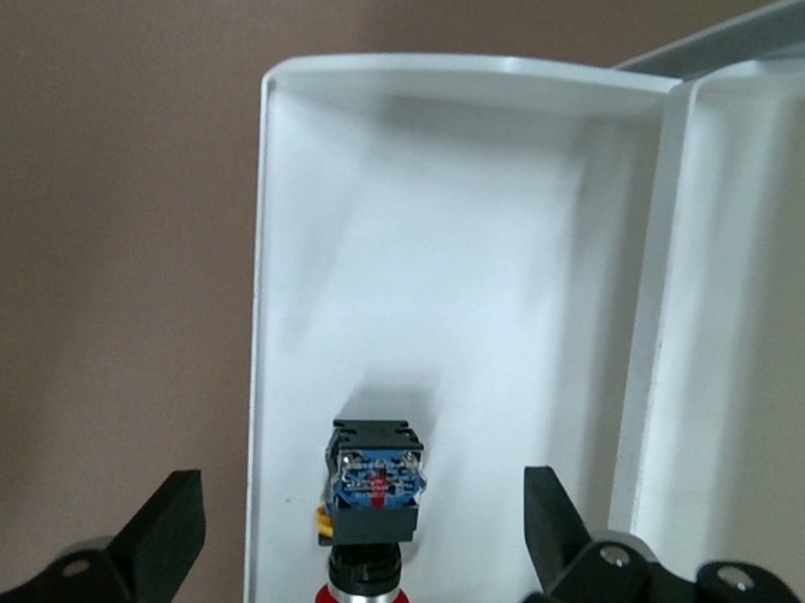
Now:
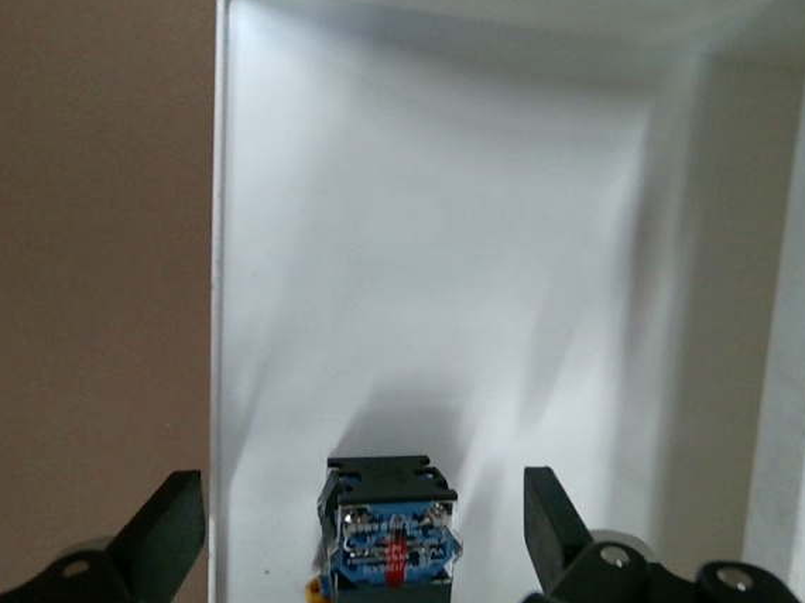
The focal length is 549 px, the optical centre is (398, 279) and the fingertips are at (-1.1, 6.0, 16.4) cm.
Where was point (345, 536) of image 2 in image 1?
[343, 472]
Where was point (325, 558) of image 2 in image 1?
[330, 488]
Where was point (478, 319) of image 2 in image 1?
[448, 322]
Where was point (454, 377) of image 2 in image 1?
[429, 364]
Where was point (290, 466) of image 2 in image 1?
[307, 424]
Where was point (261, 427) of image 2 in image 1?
[288, 395]
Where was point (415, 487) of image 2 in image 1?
[395, 440]
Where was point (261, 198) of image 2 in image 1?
[292, 234]
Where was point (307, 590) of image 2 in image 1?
[316, 513]
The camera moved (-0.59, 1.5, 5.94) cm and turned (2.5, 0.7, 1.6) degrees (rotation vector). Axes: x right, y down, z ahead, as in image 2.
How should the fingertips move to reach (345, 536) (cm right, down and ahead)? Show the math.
Same point in image 1: (343, 472)
Lens distortion: small
With the camera's turn undone = (343, 472) rotated by (-2.5, -0.7, -1.6) degrees = (341, 501)
Shift in y = 501 - 536 = -35 px
Pixels from centre = 501 - 279 = 222 px
Depth = (focal length × move down - pixels from centre × move ahead) / shift = (549 × 1.5 - 222 × 5.94) / (-35) = (823.5 - 1318.68) / (-35) = -495.18 / (-35) = 14.1 cm
Right of the camera = (x - centre x) × depth / focal length = (345 - 398) × 14.1 / 549 = -1.4 cm
Down from the camera = (y - centre y) × depth / focal length = (536 - 279) × 14.1 / 549 = 6.6 cm
Offset = (right, down, depth) - fingertips = (-1.4, 6.6, 14.1) - (-1.1, 6.0, 16.4) = (-0.3, 0.6, -2.3) cm
Between the fingers? yes
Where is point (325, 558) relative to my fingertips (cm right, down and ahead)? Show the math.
Same point in image 1: (330, 488)
Lens distortion: small
With the camera's turn undone = (330, 488) rotated by (-2.5, -0.7, -1.6) degrees = (328, 518)
Shift in y = 518 - 558 = -40 px
Pixels from centre = 518 - 279 = 239 px
Depth = (focal length × move down - pixels from centre × move ahead) / shift = (549 × 1.5 - 239 × 5.94) / (-40) = (823.5 - 1419.66) / (-40) = -596.16 / (-40) = 14.9 cm
Right of the camera = (x - centre x) × depth / focal length = (325 - 398) × 14.9 / 549 = -2.0 cm
Down from the camera = (y - centre y) × depth / focal length = (558 - 279) × 14.9 / 549 = 7.6 cm
Offset = (right, down, depth) - fingertips = (-2.0, 7.6, 14.9) - (-1.1, 6.0, 16.4) = (-0.9, 1.6, -1.5) cm
Between the fingers? maybe
